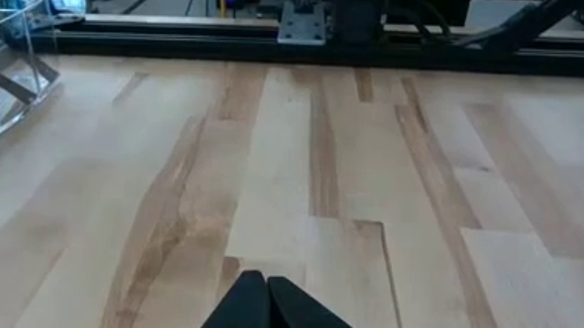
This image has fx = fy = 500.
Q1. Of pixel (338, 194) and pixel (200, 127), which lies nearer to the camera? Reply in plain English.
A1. Pixel (338, 194), I think.

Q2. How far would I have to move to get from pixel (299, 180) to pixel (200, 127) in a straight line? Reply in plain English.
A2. Looks like 0.107 m.

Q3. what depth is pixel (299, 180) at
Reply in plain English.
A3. Roughly 0.336 m from the viewpoint.

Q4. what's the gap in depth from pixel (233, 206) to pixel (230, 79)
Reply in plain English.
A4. Roughly 0.186 m farther from the camera.

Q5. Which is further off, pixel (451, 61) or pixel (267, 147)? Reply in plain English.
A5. Pixel (451, 61) is deeper.

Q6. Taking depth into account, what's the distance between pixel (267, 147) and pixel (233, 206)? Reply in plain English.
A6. The distance is about 0.080 m.

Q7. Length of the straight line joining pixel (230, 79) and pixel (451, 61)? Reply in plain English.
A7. Best guess: 0.224 m.

